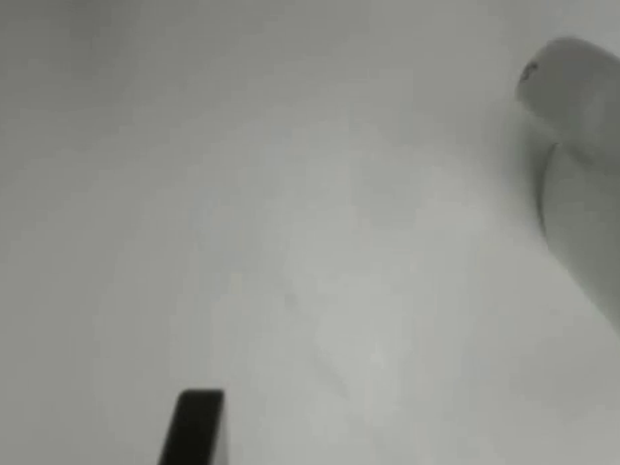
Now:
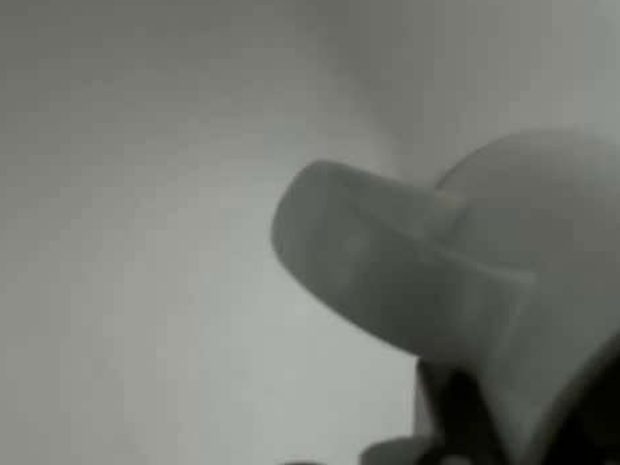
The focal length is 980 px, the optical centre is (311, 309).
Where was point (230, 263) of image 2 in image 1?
[397, 183]
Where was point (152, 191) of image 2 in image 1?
[324, 127]
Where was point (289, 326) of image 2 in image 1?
[454, 232]
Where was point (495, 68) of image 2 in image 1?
out of view
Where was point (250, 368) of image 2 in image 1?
[423, 275]
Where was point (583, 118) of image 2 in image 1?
out of view
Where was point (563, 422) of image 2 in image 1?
on the gripper
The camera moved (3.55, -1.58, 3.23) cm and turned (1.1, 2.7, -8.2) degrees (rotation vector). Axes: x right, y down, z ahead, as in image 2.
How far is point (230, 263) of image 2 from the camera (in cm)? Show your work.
In image 1: (397, 183)
Lens distortion: small
With the camera's turn undone = (397, 183) rotated by (-1.1, -2.7, 8.2) degrees = (366, 213)
Shift in x = 366 − 230 = 136 px
Pixels from centre = 366 − 311 = 55 px
Depth = (focal length × move right − pixels from centre × move ahead) ÷ shift = (980 × 3.55 − 55 × 3.23) ÷ 136 = (3479 − 177.65) ÷ 136 = 3301.35 ÷ 136 = 24.3 cm
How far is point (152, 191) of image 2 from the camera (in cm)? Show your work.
In image 1: (324, 127)
Lens distortion: small
With the camera's turn undone = (324, 127) rotated by (-1.1, -2.7, 8.2) degrees = (302, 147)
Shift in x = 302 − 152 = 150 px
Pixels from centre = 302 − 311 = -9 px
Depth = (focal length × move right − pixels from centre × move ahead) ÷ shift = (980 × 3.55 − (-9) × 3.23) ÷ 150 = (3479 − (-29.07)) ÷ 150 = 3508.07 ÷ 150 = 23.4 cm
